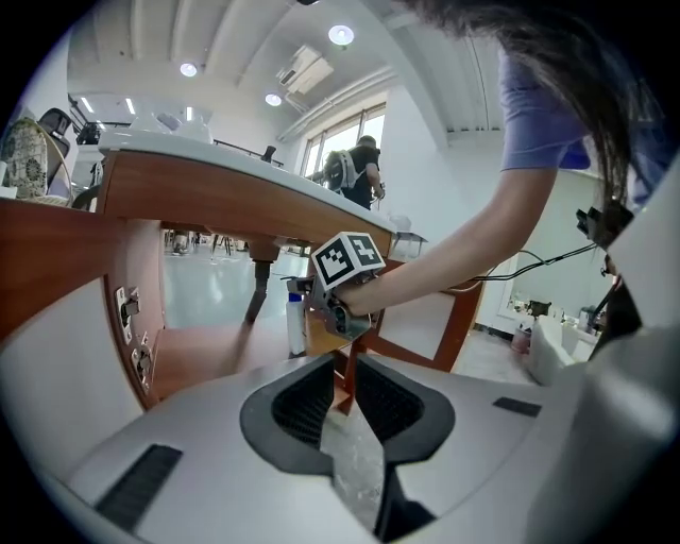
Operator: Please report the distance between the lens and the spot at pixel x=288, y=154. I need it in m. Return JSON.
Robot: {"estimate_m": 5.297}
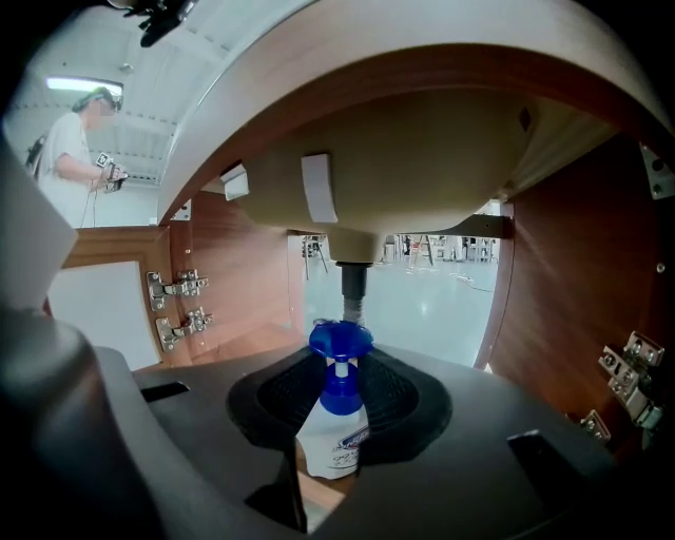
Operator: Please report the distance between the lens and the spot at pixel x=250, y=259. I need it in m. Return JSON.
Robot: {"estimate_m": 0.349}
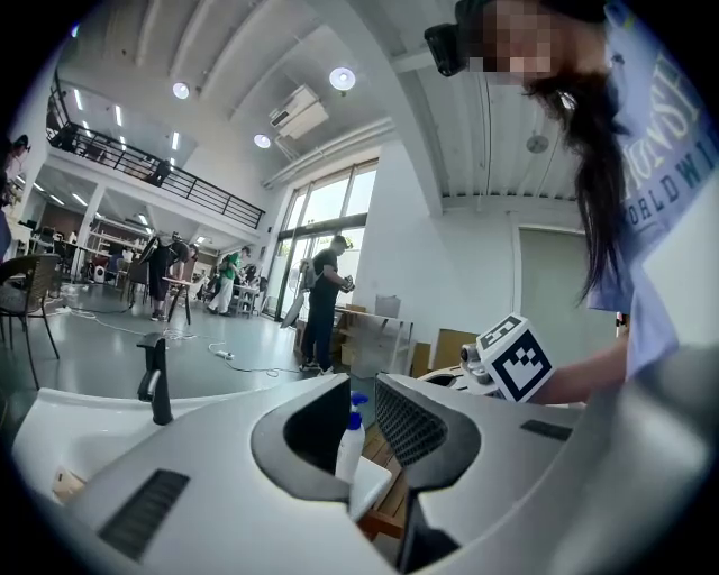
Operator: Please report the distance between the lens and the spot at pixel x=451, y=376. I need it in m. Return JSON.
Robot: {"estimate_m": 0.201}
